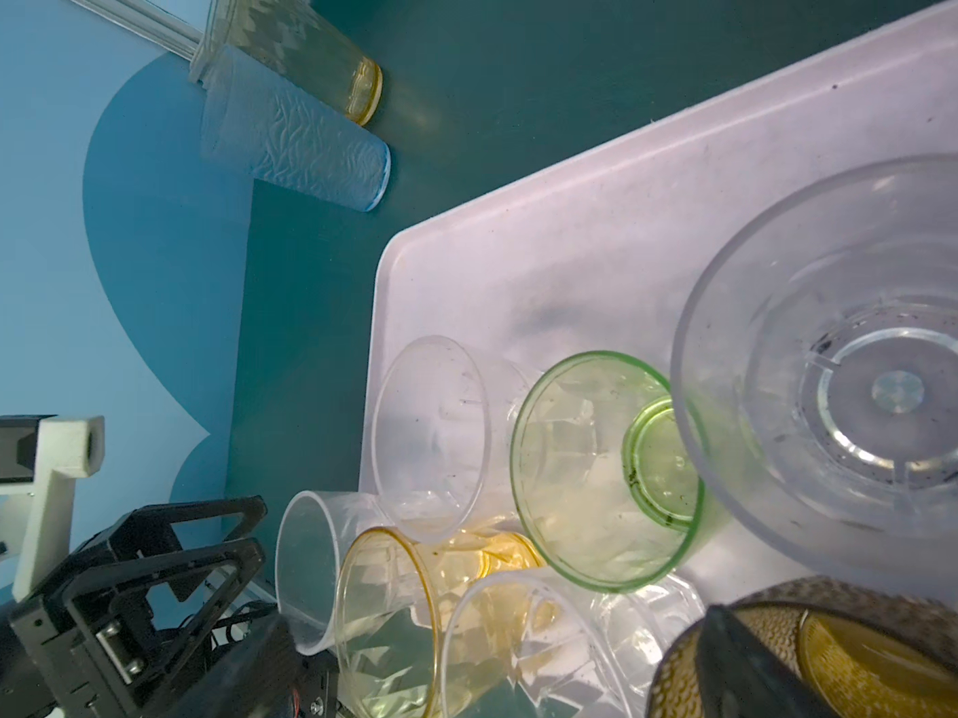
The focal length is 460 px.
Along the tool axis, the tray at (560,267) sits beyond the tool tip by 8.1 inches.
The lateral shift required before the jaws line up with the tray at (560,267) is 1.9 inches right.
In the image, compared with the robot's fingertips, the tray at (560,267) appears higher.
